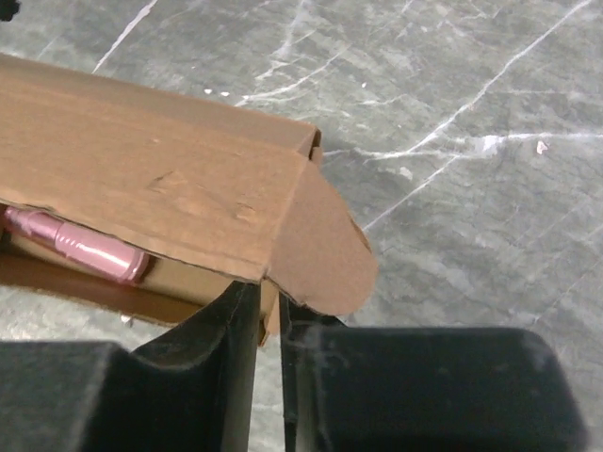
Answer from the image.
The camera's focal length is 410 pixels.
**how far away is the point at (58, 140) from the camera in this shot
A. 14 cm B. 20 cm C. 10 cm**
C.

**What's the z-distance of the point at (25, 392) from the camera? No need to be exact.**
3 cm

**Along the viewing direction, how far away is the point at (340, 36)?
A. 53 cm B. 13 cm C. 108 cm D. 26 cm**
D.

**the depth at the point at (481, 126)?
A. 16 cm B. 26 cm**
B.

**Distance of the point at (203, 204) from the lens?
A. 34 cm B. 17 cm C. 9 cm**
C.

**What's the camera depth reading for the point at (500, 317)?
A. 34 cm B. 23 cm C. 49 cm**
B.

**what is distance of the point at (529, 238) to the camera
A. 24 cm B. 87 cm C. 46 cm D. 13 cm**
A.

